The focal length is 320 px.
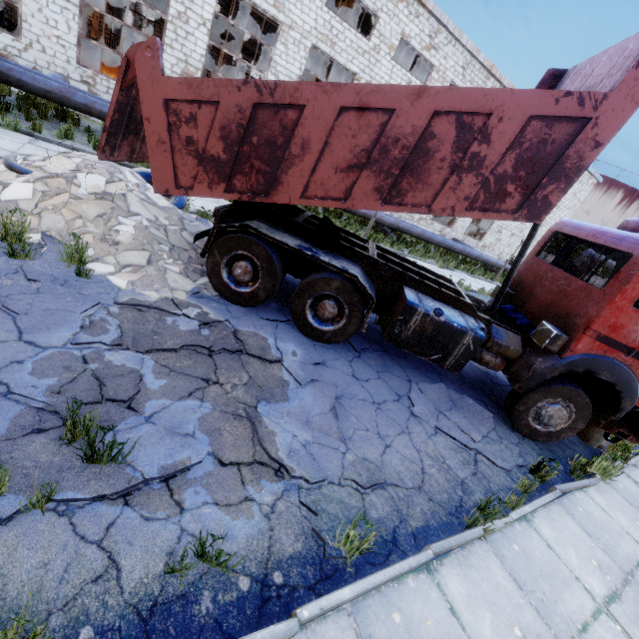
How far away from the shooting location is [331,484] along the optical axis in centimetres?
342

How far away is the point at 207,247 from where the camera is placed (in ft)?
17.1

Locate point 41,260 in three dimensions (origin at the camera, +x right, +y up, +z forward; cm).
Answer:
(-391, 84, 450)

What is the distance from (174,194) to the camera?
479 centimetres

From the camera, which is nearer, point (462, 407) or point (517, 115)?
point (517, 115)

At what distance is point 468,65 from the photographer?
1942 centimetres

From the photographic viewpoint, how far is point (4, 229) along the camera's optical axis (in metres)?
4.37

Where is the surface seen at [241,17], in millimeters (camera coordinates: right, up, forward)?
(-6781, 26129, 27641)

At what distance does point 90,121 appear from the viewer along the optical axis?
1359 centimetres

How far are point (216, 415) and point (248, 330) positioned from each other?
1.82 m

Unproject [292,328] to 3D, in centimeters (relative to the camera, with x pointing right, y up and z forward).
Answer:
(-50, -17, 577)

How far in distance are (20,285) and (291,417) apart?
12.2 feet

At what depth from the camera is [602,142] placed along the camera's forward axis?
3.80 metres

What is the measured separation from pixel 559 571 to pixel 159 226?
7859 millimetres

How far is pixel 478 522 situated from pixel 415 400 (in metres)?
2.04

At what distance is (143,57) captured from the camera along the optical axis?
4.12 m

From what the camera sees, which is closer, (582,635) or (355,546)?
(355,546)

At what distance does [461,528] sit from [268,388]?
277 centimetres

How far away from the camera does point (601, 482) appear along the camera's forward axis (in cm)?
573

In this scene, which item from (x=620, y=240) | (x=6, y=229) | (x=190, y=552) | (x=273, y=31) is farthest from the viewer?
(x=273, y=31)

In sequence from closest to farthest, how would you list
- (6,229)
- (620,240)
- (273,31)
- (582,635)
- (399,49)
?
(582,635), (6,229), (620,240), (399,49), (273,31)

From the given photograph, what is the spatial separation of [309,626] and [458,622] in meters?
1.42

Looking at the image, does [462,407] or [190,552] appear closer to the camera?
[190,552]
